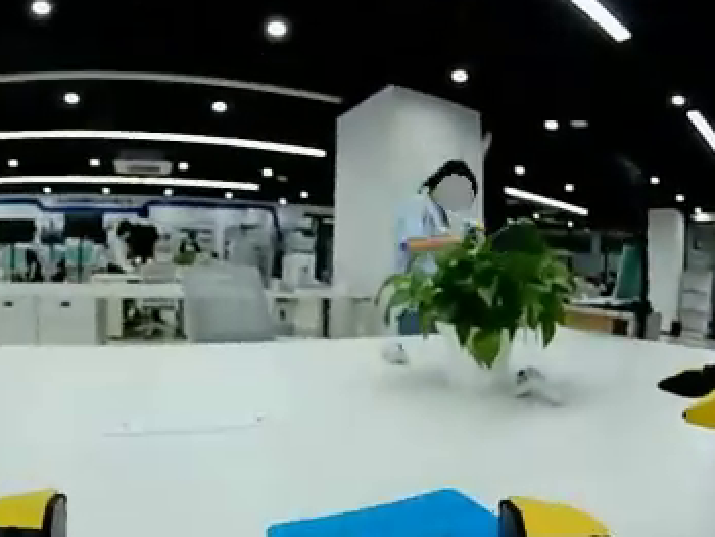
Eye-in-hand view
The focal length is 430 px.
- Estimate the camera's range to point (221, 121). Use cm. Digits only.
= 466.7
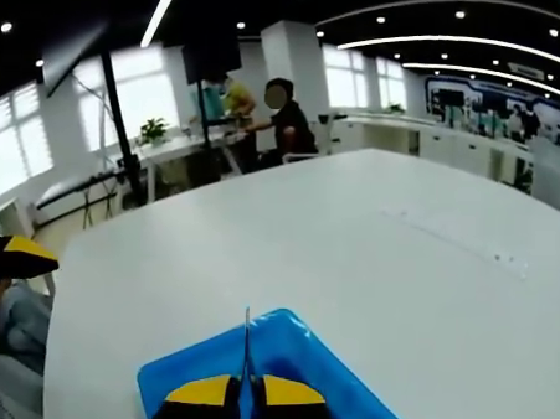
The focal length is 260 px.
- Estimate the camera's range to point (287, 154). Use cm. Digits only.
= 196.9
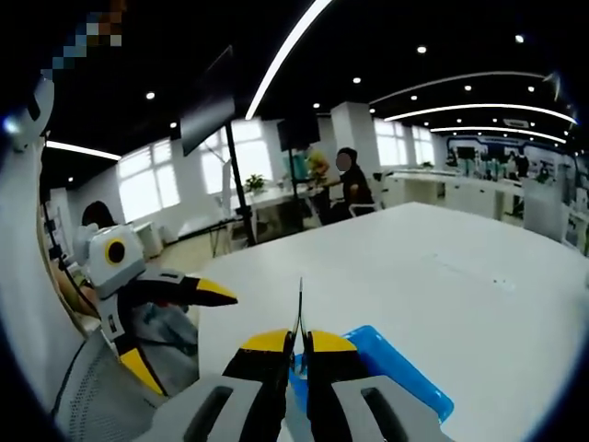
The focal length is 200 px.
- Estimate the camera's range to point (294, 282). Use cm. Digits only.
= 45.7
